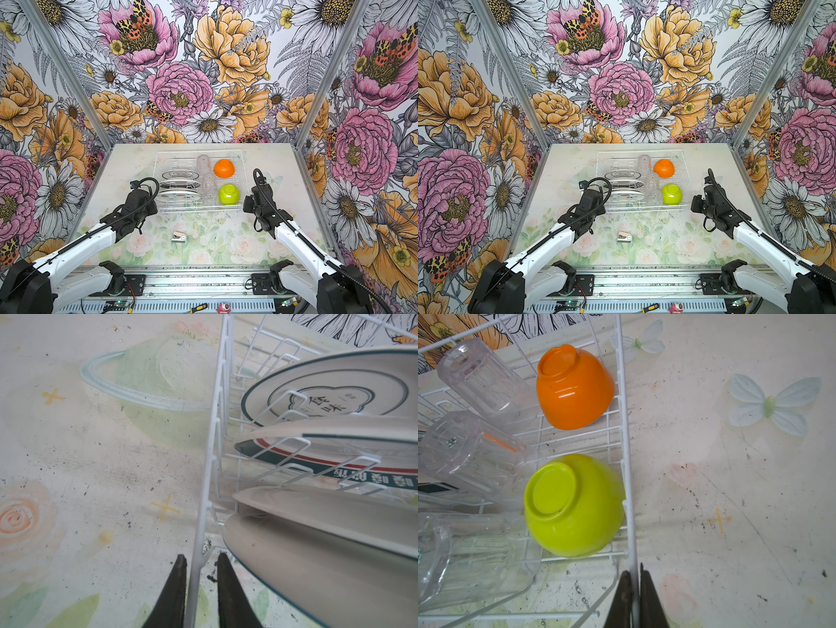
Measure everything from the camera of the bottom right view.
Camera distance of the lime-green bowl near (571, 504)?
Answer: Somewhere near 142 millimetres.
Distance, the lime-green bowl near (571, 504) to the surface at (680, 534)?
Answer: That's roughly 126 millimetres.
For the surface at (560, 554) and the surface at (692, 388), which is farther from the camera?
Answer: The surface at (692, 388) is farther.
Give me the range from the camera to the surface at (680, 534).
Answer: 195 millimetres.
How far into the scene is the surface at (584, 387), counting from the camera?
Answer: It's about 221 millimetres away.
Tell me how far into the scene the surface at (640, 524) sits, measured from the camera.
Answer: About 212 millimetres.
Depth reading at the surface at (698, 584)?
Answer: Close to 174 millimetres.
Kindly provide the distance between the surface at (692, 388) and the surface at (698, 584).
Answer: Somewhere around 244 millimetres.
